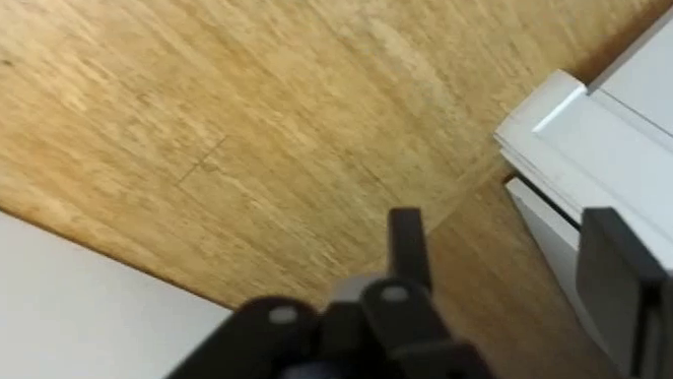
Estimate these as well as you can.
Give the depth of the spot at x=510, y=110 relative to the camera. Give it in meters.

~1.871 meters

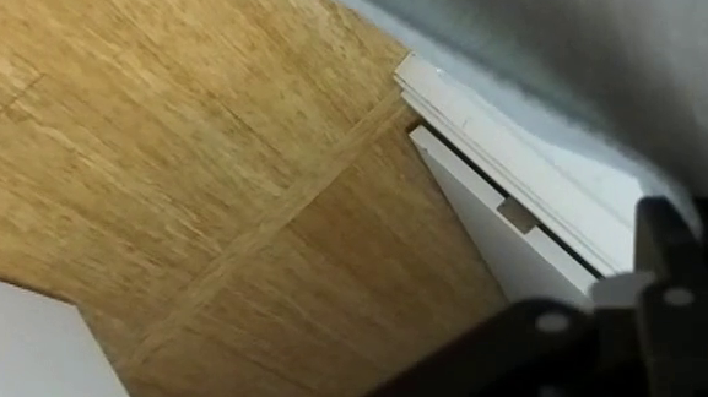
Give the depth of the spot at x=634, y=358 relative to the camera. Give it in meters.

~0.118 meters

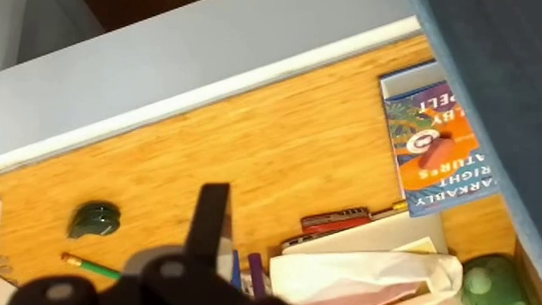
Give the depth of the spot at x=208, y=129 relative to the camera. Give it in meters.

~0.664 meters

